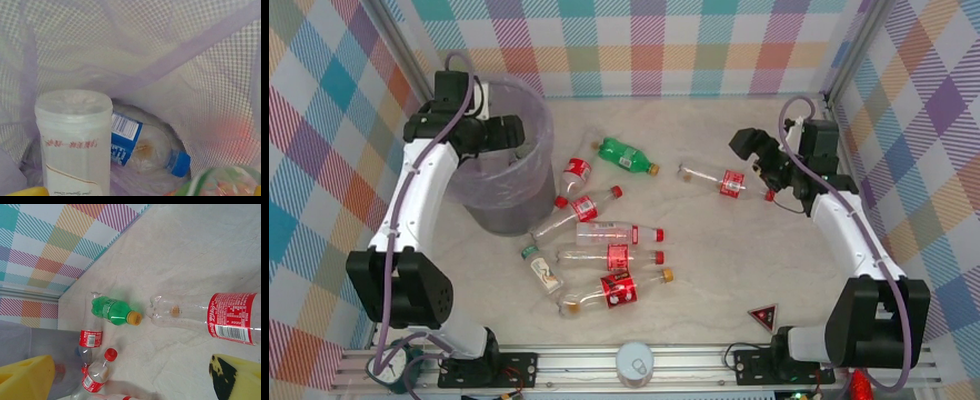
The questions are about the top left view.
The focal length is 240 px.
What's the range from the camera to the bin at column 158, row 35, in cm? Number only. 14.8
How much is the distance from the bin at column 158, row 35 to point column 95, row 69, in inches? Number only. 3.0
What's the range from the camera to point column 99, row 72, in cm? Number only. 21.3
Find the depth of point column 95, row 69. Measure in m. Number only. 0.207
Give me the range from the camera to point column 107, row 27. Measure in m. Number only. 0.157
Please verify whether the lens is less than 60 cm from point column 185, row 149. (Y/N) Y
